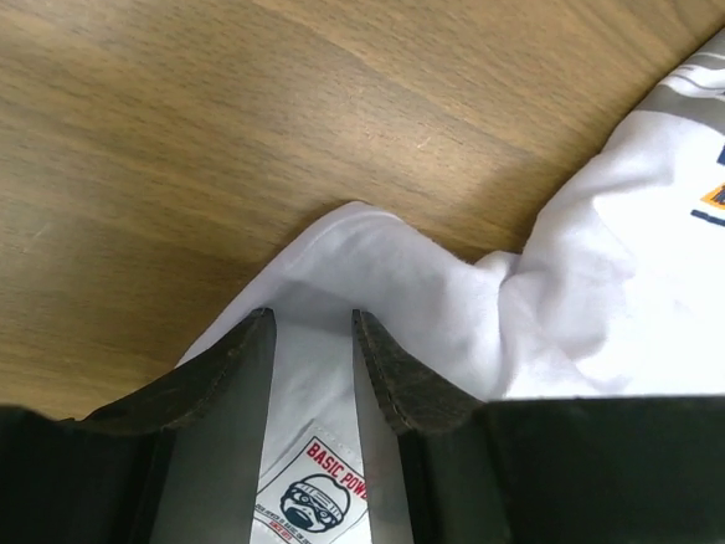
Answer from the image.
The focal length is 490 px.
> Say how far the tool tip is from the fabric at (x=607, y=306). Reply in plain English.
The distance from the fingertips to the fabric is 86mm.
